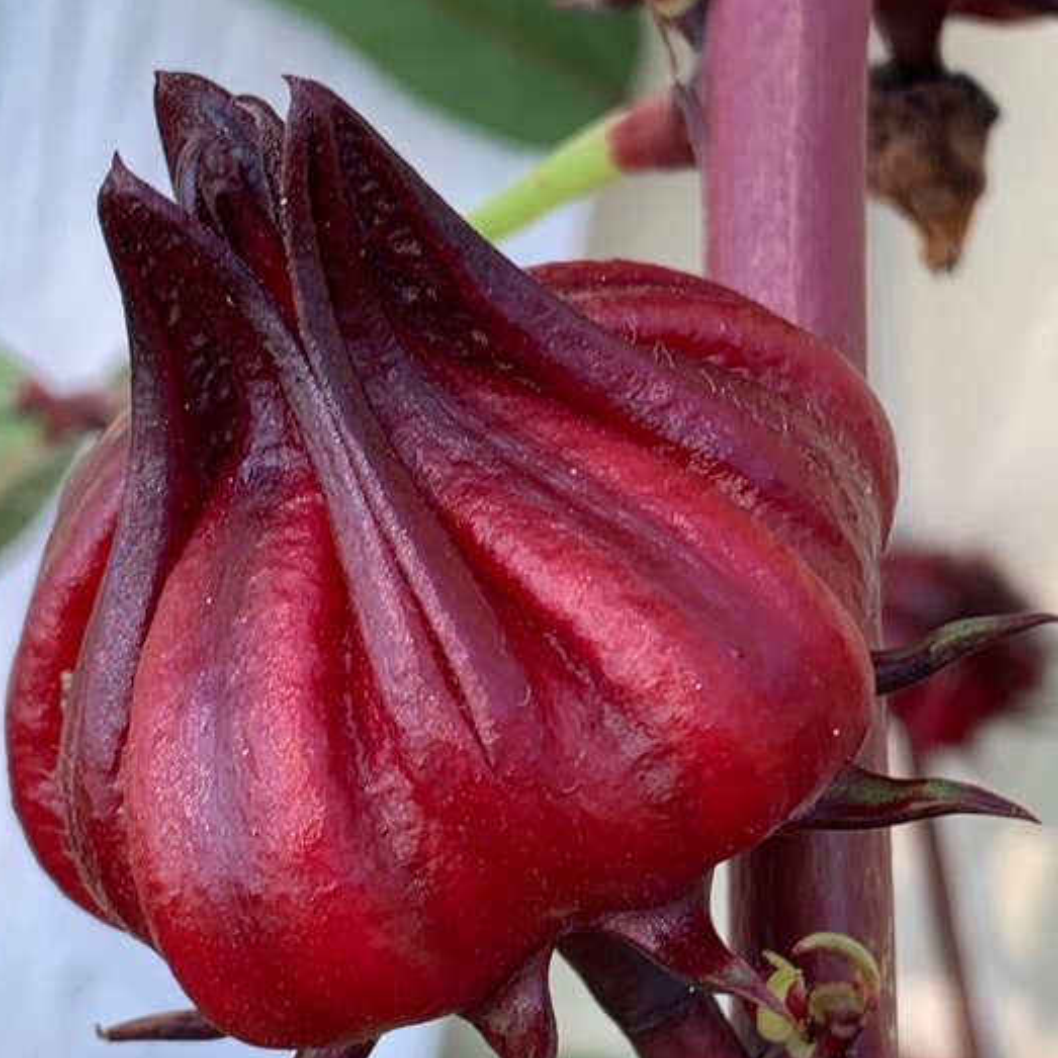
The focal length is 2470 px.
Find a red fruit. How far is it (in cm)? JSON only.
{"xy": [429, 587], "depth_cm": 9.4}
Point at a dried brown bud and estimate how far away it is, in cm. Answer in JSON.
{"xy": [929, 154], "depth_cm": 14.5}
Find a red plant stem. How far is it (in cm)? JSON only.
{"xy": [688, 1054], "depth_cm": 10.0}
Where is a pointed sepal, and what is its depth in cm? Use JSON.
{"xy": [899, 802], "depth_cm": 9.6}
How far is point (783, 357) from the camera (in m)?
0.102
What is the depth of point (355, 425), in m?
0.095
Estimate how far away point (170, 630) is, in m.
0.097
